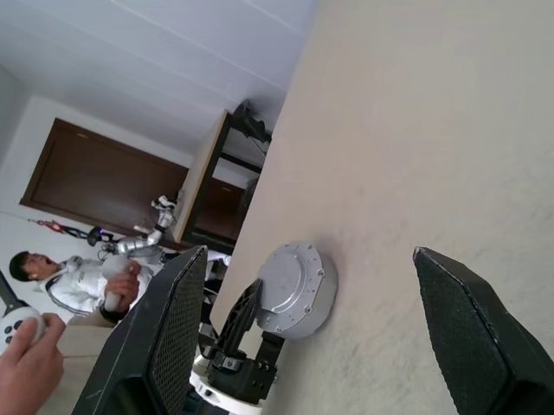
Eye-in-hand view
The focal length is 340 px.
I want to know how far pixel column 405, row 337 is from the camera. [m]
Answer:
Roughly 0.205 m
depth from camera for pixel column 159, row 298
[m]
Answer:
Roughly 0.075 m
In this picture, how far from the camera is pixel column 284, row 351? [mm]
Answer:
Roughly 318 mm
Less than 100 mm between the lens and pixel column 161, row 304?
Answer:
Yes
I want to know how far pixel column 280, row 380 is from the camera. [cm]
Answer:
Roughly 31.8 cm
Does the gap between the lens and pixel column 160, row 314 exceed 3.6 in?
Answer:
No
